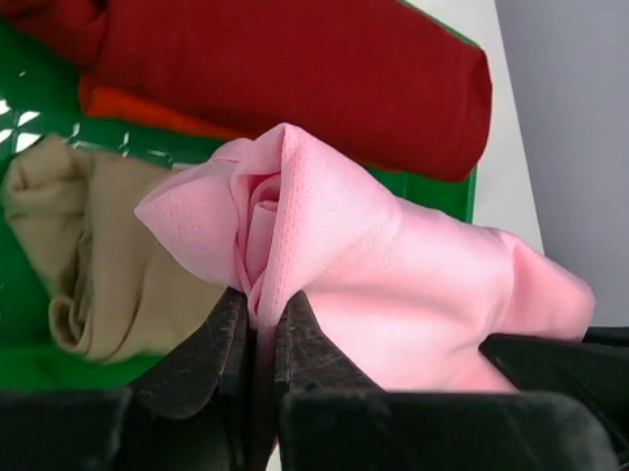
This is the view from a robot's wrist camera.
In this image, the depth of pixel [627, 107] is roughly 56 cm.
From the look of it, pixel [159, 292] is 23 cm from the camera.
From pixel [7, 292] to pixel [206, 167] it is 16 cm.
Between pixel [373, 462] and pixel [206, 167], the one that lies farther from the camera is pixel [206, 167].
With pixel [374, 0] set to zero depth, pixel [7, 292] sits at -4 cm.
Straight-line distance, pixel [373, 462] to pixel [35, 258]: 24 cm.
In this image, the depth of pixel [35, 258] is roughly 23 cm.
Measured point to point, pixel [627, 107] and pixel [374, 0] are 41 cm apart.
